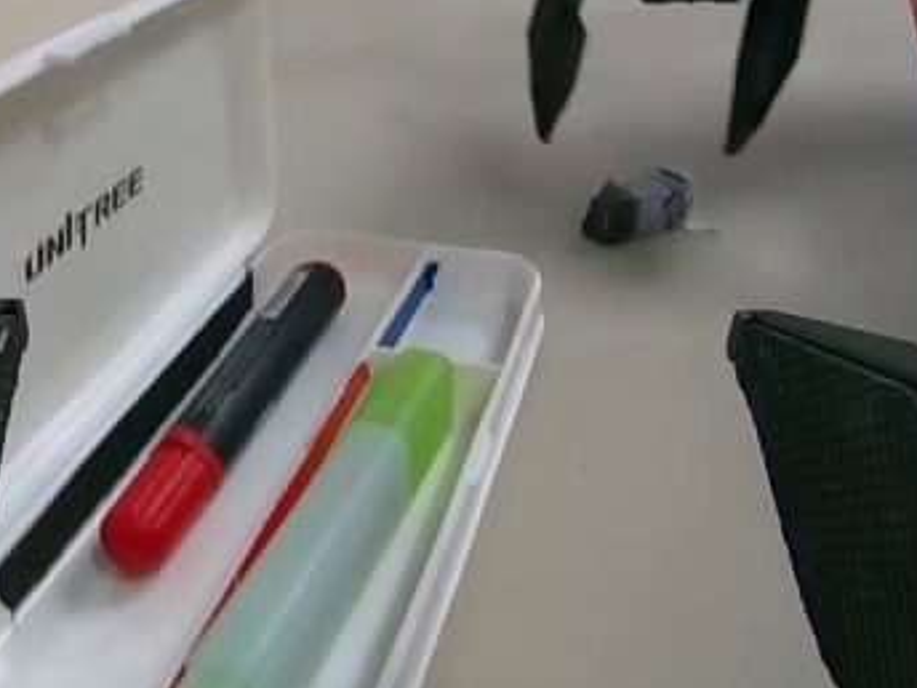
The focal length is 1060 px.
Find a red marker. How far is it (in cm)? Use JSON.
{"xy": [235, 398], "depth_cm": 26.2}
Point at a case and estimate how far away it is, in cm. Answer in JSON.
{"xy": [86, 180], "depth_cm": 24.3}
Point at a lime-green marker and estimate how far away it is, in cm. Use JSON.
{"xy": [265, 646], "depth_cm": 18.5}
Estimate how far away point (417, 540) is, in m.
0.24
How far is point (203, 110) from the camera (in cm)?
29.6
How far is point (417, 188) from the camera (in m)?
0.40
